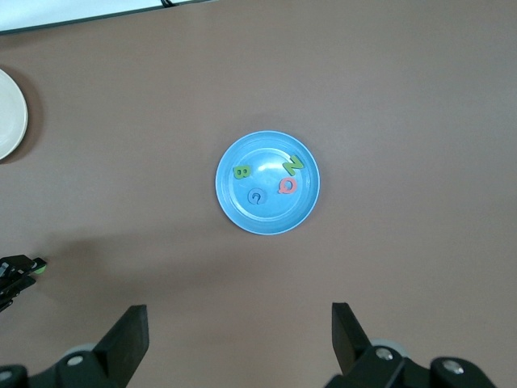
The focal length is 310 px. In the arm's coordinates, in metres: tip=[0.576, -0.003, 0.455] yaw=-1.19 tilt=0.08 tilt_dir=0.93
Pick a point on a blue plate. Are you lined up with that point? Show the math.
Blue plate: at (266, 219)
Going straight down, the gripper lands at: (262, 214)
Offset right in the picture: about 0.009 m
Offset up in the picture: about -0.009 m
Picture right, in the arm's axes = (cos(yaw), sin(yaw)) = (cos(-1.19), sin(-1.19)) = (0.372, -0.928)
Picture up, in the arm's axes = (-sin(yaw), cos(yaw)) = (0.928, 0.372)
Move = offset right * picture right + offset up * picture up = 0.009 * (0.372, -0.928) + (-0.009) * (0.928, 0.372) = (-0.005, -0.012) m
Target = tip + move = (0.576, -0.003) + (-0.005, -0.012) = (0.571, -0.015) m
Distance to move = sqrt((-0.005)^2 + (-0.012)^2) = 0.013 m
Lined up (within 0.02 m)? 0.013 < 0.02, so yes
